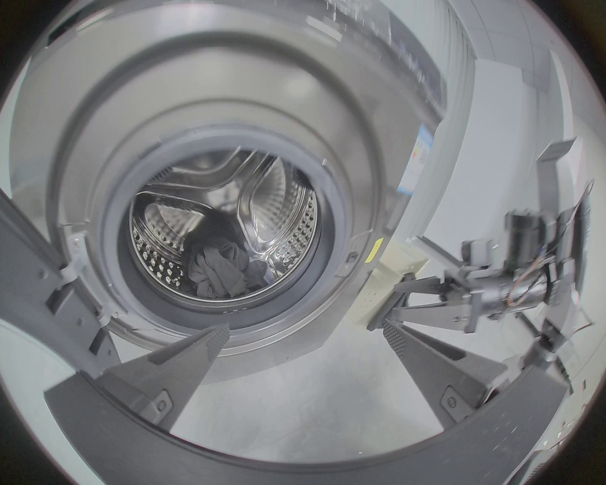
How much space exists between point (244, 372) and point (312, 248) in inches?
16.49

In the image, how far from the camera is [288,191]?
20.07 inches

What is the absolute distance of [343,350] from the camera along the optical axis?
583mm

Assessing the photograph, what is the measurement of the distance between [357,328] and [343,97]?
0.817 m

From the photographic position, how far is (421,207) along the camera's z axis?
151.5 centimetres

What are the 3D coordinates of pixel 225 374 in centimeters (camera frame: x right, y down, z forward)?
(-21.0, 36.1, 34.5)

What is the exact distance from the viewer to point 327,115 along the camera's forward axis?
13.7cm

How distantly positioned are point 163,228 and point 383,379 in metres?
0.916

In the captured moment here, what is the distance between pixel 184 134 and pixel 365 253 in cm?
31.8

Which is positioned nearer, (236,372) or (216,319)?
(216,319)

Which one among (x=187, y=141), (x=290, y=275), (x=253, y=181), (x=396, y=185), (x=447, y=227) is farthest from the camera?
(x=447, y=227)

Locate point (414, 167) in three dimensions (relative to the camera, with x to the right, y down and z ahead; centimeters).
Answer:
(19.2, -12.8, 23.2)

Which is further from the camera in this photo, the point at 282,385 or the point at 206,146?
the point at 282,385

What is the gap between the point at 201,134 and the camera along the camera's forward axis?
0.100 m

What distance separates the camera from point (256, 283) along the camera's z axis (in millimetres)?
413

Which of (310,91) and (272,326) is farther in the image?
(272,326)

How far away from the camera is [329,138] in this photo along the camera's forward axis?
0.155 metres

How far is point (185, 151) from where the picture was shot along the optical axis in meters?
0.101

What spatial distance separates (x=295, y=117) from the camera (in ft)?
0.425

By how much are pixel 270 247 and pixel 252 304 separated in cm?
26.9

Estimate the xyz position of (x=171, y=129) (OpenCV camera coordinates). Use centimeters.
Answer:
(-10.1, -8.6, 8.9)

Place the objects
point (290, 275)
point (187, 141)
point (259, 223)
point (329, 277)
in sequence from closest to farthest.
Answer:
1. point (187, 141)
2. point (329, 277)
3. point (290, 275)
4. point (259, 223)

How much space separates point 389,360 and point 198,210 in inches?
35.66
